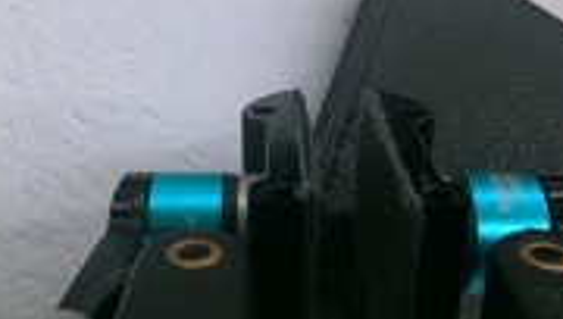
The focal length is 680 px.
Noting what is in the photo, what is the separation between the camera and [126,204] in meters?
0.083

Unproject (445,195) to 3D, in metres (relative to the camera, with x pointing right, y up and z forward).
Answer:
(0.019, -0.004, 0.079)

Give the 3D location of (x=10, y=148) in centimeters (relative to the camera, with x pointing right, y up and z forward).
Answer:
(-4.5, 0.2, 11.3)

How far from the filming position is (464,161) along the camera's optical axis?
128 millimetres

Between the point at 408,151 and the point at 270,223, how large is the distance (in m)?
0.021

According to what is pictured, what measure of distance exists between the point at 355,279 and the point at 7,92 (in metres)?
0.068

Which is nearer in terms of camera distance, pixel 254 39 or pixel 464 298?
pixel 464 298

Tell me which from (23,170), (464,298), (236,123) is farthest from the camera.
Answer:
(236,123)

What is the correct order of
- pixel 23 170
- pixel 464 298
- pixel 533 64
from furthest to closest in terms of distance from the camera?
pixel 533 64 > pixel 23 170 > pixel 464 298

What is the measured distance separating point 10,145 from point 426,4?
0.314 feet

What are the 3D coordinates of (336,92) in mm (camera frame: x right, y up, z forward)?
(11, 14, 138)

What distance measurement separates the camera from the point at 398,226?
8.4 cm

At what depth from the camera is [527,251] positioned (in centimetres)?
7.2

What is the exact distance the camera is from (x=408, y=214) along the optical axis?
80 millimetres

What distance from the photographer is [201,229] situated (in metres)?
0.076

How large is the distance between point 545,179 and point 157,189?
0.048 meters

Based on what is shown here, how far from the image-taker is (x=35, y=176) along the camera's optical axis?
11.2 centimetres

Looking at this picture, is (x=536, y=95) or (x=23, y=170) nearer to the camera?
(x=23, y=170)

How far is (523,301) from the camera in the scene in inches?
2.56

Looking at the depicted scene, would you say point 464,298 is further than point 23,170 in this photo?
No

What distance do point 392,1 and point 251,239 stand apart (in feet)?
0.297

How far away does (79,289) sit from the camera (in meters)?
0.075
